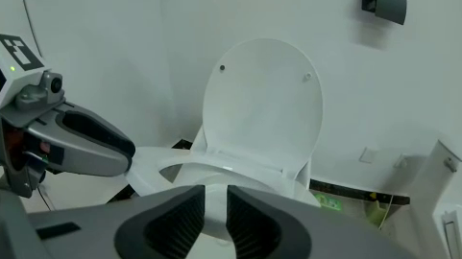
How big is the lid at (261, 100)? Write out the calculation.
Physical span ≈ 36.1 cm
Edges: (207, 83), (321, 119)
Span in the image = √((321 - 207)² + (119 - 83)²) = 120 px
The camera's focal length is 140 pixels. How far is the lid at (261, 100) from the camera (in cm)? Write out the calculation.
Distance = focal length × physical span / span in the image = 140 × 36.1 / 120 = 42.1 cm
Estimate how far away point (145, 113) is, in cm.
85.0
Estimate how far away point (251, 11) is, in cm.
56.7
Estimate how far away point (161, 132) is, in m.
1.005
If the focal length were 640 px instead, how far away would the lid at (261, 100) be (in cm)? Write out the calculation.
Distance = focal length × physical span / span in the image = 640 × 36.1 / 120 = 192.5 cm
